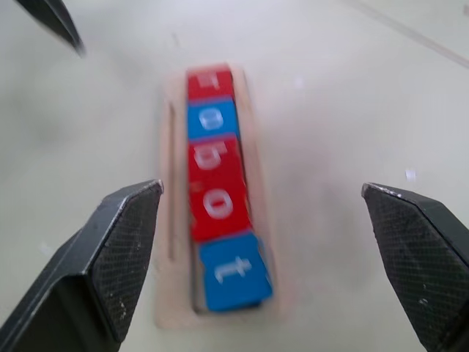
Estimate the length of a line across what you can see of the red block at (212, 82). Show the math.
True size ≈ 2.9 cm
Edge pixels: (187, 84), (231, 81)
Size in the image = √((231 − 187)² + (84 − 81)²) = 44 px
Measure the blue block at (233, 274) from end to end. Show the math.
True size ≈ 3.0 cm
Edge pixels: (224, 239), (242, 307)
Size in the image = √((242 − 224)² + (307 − 239)²) = 70 px
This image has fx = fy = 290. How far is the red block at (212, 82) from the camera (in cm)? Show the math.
Distance from the camera = focal length × true size / size in the image = 290 × 2.9 / 44 = 19.1 cm
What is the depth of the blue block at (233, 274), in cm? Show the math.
Distance from the camera = focal length × true size / size in the image = 290 × 3.0 / 70 = 12.4 cm
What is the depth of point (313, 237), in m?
0.131
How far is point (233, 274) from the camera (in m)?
0.124
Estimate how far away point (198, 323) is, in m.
0.122
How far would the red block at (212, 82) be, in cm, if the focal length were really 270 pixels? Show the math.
Distance from the camera = focal length × true size / size in the image = 270 × 2.9 / 44 = 17.8 cm
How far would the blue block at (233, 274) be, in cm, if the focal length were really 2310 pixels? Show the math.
Distance from the camera = focal length × true size / size in the image = 2310 × 3.0 / 70 = 99.0 cm
